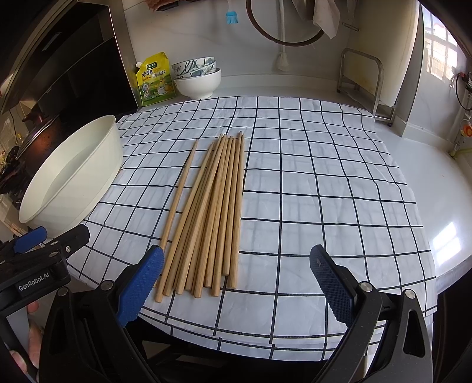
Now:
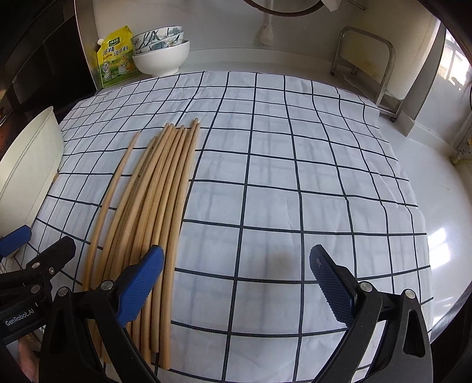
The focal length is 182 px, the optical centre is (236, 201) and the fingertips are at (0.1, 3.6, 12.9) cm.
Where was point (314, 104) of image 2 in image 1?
[323, 119]
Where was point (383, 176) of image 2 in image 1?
[377, 165]
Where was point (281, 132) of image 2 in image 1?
[300, 139]
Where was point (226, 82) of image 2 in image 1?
[256, 105]
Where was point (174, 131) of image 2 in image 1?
[226, 140]
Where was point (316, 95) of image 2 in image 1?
[324, 111]
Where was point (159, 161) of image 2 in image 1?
[222, 157]
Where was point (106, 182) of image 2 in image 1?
[178, 172]
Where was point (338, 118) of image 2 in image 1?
[341, 128]
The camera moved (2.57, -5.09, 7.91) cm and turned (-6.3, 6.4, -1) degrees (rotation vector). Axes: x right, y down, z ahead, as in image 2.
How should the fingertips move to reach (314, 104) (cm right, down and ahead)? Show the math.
Match in image 1: (323, 119)
Lens distortion: too large to triangulate
Estimated depth ~ 23.6 cm
Right of the camera ~ 12.2 cm
Down from the camera ~ -15.1 cm
Offset = (right, down, depth) - fingertips = (12.2, -15.1, 23.6) - (0.1, 3.6, 12.9) = (12.1, -18.7, 10.7) cm
Between the fingers? no
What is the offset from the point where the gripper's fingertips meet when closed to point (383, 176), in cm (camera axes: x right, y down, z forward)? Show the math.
Match in image 1: (377, 165)
Lens distortion: too large to triangulate
Estimated depth ~ 16.2 cm
Right of the camera ~ 17.4 cm
Down from the camera ~ -2.9 cm
Offset = (right, down, depth) - fingertips = (17.4, -2.9, 16.2) - (0.1, 3.6, 12.9) = (17.3, -6.5, 3.3) cm
Between the fingers? no
